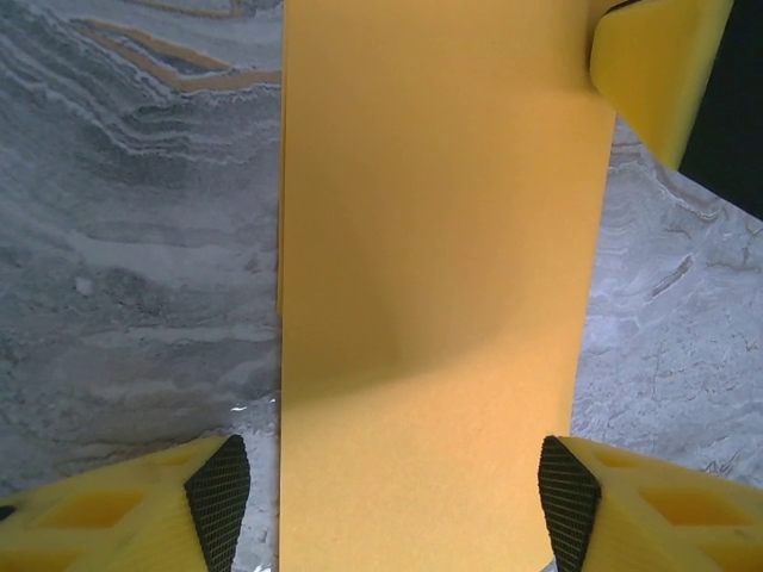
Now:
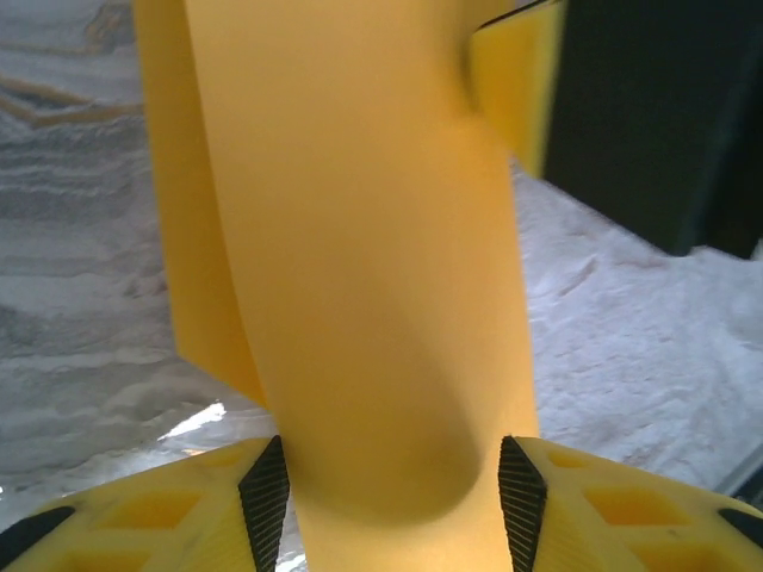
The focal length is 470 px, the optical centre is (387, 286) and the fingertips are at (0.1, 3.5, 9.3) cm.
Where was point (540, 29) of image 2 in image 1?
[707, 6]
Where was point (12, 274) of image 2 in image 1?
[145, 242]
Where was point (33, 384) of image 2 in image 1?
[156, 355]
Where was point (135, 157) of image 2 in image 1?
[265, 127]
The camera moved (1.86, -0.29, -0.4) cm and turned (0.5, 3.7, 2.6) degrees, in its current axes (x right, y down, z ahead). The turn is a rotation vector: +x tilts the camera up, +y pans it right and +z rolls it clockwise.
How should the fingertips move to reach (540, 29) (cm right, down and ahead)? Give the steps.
Same point in image 1: (707, 6)
Lens distortion: small
Without the rotation = (707, 6) rotated by (-0.5, -3.7, -2.6) degrees = (651, 9)
Parallax in x = 651 - 540 = 111 px
Pixels from centre = 651 - 387 = 264 px
Depth = (focal length * move right - pixels from centre * move ahead) / parallax = (470 * 1.86 - 264 * (-0.4)) / 111 = (874.2 - (-105.6)) / 111 = 979.8 / 111 = 8.8 cm
Right of the camera = (x - centre x) * depth / focal length = (540 - 387) * 8.8 / 470 = 2.9 cm
Down from the camera = (y - centre y) * depth / focal length = (29 - 286) * 8.8 / 470 = -4.8 cm
From the fingertips = (right, down, depth) - fingertips = (2.9, -4.8, 8.8) - (0.1, 3.5, 9.3) = (2.8, -8.3, -0.5) cm
Between the fingers? no
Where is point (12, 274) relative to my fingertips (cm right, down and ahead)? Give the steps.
Same point in image 1: (145, 242)
Lens distortion: small
Without the rotation = (145, 242) rotated by (-0.5, -3.7, -2.6) degrees = (104, 257)
Parallax in x = 104 - 12 = 92 px
Pixels from centre = 104 - 387 = -283 px
Depth = (focal length * move right - pixels from centre * move ahead) / parallax = (470 * 1.86 - (-283) * (-0.4)) / 92 = (874.2 - 113.2) / 92 = 761 / 92 = 8.3 cm
Right of the camera = (x - centre x) * depth / focal length = (12 - 387) * 8.3 / 470 = -6.6 cm
Down from the camera = (y - centre y) * depth / focal length = (274 - 286) * 8.3 / 470 = -0.2 cm
From the fingertips = (right, down, depth) - fingertips = (-6.6, -0.2, 8.3) - (0.1, 3.5, 9.3) = (-6.7, -3.7, -1.0) cm
Between the fingers? no
